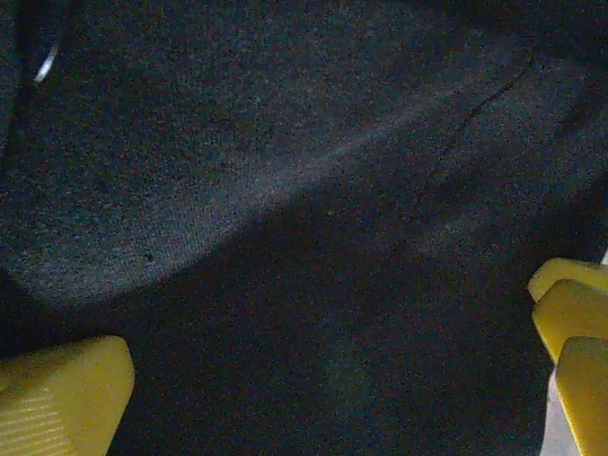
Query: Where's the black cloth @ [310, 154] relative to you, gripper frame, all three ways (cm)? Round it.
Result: 1 left / 3 up / 4 forward
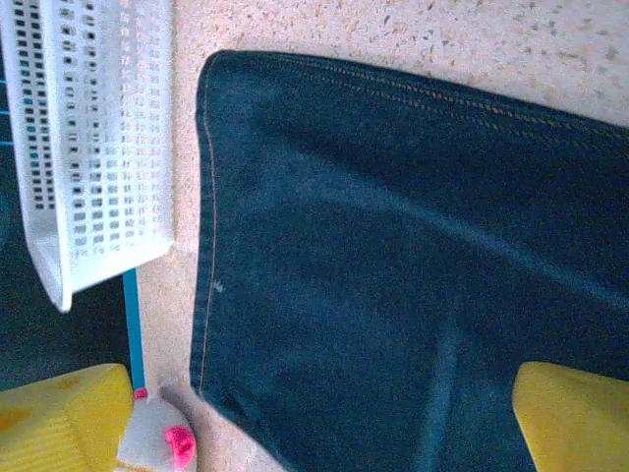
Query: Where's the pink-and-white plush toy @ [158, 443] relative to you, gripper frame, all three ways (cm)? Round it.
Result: 15 left / 26 down / 17 forward
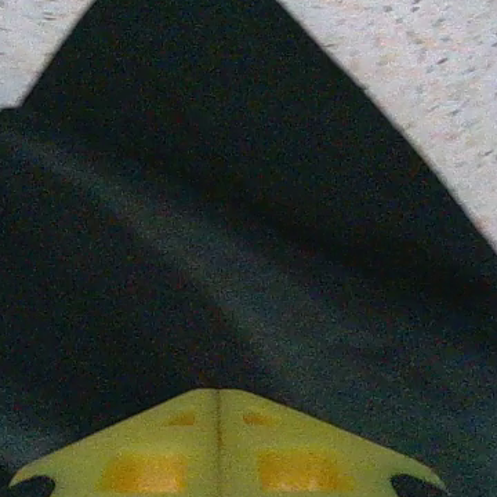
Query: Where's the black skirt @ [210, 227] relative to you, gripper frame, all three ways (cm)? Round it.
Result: 0 left / 0 up / 6 forward
